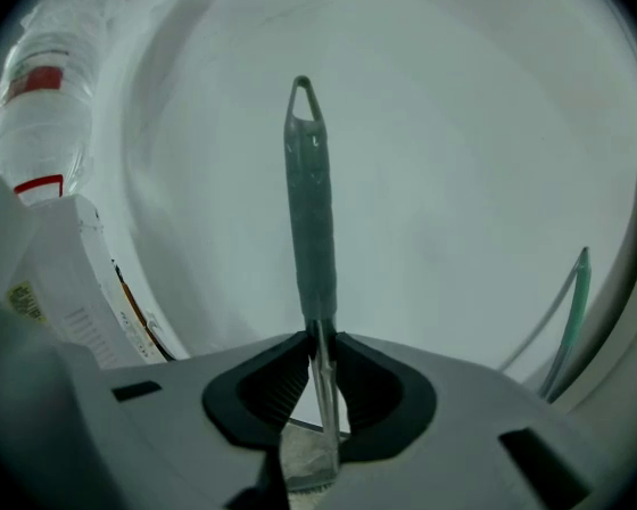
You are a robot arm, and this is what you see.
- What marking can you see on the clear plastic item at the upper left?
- It has red markings on it.
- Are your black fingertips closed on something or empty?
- Closed on something
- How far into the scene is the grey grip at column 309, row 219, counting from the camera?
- 9.0 cm
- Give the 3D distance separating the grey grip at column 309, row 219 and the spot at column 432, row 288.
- 14.9 cm
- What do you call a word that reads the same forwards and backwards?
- A word that reads the same both ways is called a palindrome.
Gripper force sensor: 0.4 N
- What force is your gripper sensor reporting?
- The gripper force sensor reads 0.4 N.
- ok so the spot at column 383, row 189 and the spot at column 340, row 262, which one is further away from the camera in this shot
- The spot at column 340, row 262
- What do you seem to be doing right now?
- Gripping a handled utensil
